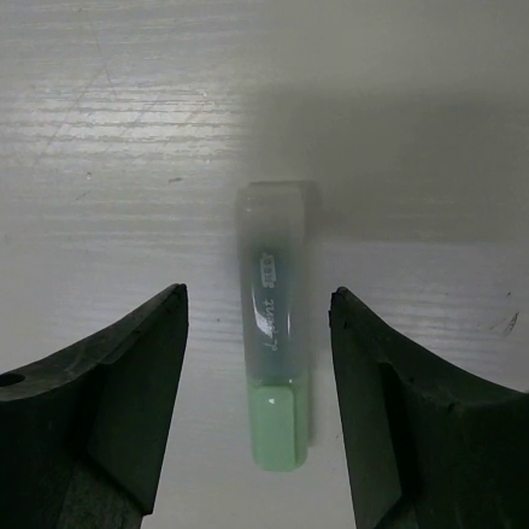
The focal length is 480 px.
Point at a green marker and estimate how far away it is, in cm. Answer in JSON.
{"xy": [271, 209], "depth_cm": 16.3}
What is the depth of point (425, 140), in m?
0.15
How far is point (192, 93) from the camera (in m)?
0.16
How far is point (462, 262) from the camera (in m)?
0.17
